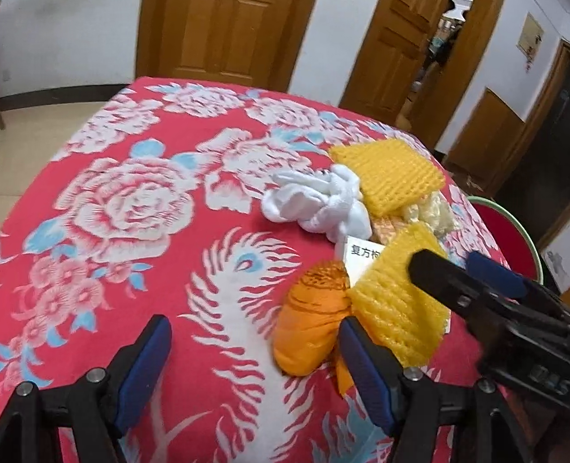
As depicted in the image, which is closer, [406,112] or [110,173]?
[110,173]

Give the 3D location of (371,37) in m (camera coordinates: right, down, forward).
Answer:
(0.574, -1.217, 1.356)

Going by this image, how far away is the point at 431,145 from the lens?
2.04m

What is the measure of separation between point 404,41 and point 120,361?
96.45 inches

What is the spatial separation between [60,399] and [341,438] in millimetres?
125

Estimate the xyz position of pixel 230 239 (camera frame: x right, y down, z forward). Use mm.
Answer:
(-36, 5, 178)

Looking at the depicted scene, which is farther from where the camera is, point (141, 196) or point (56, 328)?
point (141, 196)

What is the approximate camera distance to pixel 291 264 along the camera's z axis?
0.584 feet

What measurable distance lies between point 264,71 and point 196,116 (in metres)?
1.64

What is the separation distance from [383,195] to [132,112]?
289mm

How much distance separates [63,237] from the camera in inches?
5.33

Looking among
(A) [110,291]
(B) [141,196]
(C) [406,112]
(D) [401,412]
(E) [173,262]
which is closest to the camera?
(D) [401,412]

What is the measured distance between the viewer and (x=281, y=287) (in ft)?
0.54

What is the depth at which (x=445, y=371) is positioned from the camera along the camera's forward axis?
0.500 ft

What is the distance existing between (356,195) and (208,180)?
116mm

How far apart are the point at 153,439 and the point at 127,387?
1.89 inches

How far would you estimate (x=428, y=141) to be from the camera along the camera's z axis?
203.2cm

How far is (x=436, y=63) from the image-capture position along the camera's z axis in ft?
7.98

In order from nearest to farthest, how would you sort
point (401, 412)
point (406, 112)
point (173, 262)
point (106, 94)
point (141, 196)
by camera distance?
point (401, 412), point (173, 262), point (141, 196), point (106, 94), point (406, 112)

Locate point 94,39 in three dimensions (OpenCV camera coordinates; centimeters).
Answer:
(-109.6, -120.2, 106.1)

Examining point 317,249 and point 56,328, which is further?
point 317,249

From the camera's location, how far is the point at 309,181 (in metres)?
0.18

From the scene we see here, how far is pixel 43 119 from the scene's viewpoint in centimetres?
112.7
